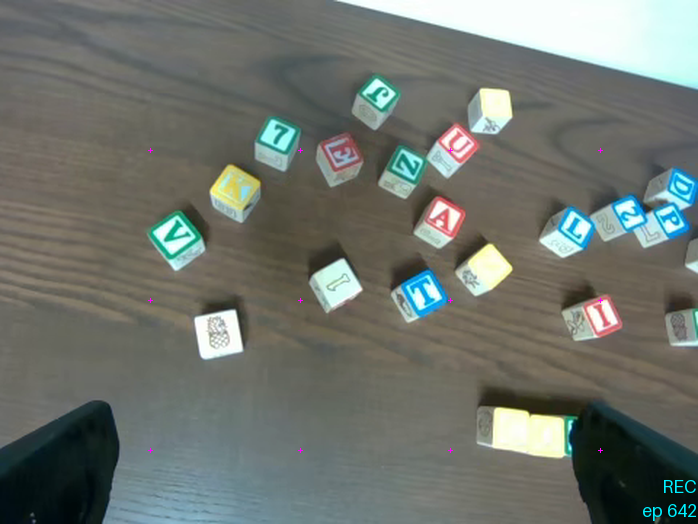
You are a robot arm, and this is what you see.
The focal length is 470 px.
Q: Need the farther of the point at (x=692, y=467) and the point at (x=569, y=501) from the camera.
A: the point at (x=569, y=501)
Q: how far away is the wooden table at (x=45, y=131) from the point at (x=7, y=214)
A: 3.0 inches
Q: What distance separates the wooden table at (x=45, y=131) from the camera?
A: 15.3 inches
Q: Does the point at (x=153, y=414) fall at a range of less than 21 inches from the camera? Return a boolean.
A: true
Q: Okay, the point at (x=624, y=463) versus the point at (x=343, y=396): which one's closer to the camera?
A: the point at (x=624, y=463)
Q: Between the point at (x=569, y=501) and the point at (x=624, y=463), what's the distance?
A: 14.7 inches
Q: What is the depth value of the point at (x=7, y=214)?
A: 14.4 inches
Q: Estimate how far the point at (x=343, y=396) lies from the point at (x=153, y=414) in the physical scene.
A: 5.7 inches
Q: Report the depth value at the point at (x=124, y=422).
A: 13.4 inches
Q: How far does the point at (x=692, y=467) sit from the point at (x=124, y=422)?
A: 14.1 inches
